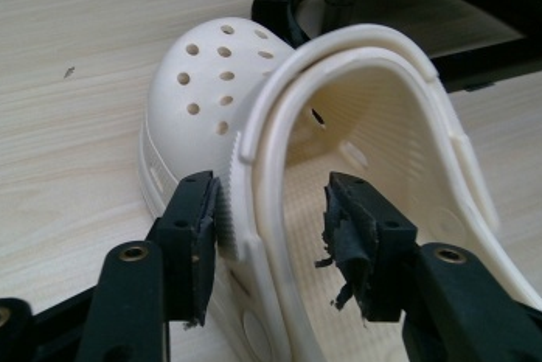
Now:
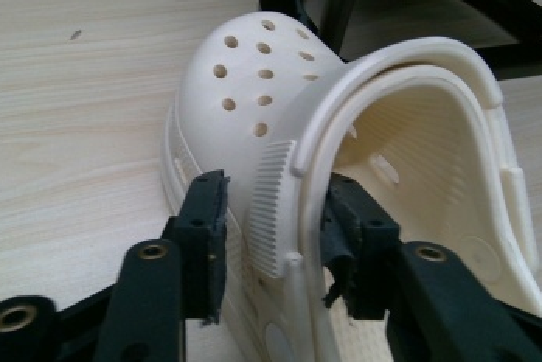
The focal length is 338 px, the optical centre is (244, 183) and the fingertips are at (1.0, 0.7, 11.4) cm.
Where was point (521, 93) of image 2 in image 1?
[533, 90]
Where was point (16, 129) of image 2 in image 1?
[14, 177]
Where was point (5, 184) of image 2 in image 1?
[6, 237]
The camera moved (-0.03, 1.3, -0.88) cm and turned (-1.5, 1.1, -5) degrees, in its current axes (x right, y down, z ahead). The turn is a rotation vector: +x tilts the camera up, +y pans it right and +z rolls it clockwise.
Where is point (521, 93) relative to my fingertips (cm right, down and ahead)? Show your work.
In image 1: (533, 90)
Lens distortion: small
With the camera's turn undone = (533, 90) rotated by (1.5, -1.1, 5) degrees = (531, 107)
Parallax in y = 107 - 93 = 14 px
Pixels from centre = 107 - 183 = -76 px
Depth = (focal length * move down - pixels from centre * move ahead) / parallax = (338 * 1.3 - (-76) * (-0.88)) / 14 = (439.4 - 66.88) / 14 = 372.52 / 14 = 26.6 cm
Right of the camera ~ 22.0 cm
Down from the camera ~ -7.1 cm
Offset = (right, down, depth) - fingertips = (22.0, -7.1, 26.6) - (1.0, 0.7, 11.4) = (21.0, -7.8, 15.2) cm
Would closing now pinch that exact spot? no
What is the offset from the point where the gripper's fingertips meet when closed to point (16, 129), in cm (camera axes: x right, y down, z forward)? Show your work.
In image 1: (14, 177)
Lens distortion: small
With the camera's turn undone = (14, 177) rotated by (1.5, -1.1, 5) degrees = (6, 147)
Parallax in y = 147 - 129 = 18 px
Pixels from centre = 147 - 183 = -36 px
Depth = (focal length * move down - pixels from centre * move ahead) / parallax = (338 * 1.3 - (-36) * (-0.88)) / 18 = (439.4 - 31.68) / 18 = 407.72 / 18 = 22.7 cm
Right of the camera ~ -15.5 cm
Down from the camera ~ -3.6 cm
Offset = (right, down, depth) - fingertips = (-15.5, -3.6, 22.7) - (1.0, 0.7, 11.4) = (-16.5, -4.3, 11.3) cm
Would closing now pinch that exact spot? no
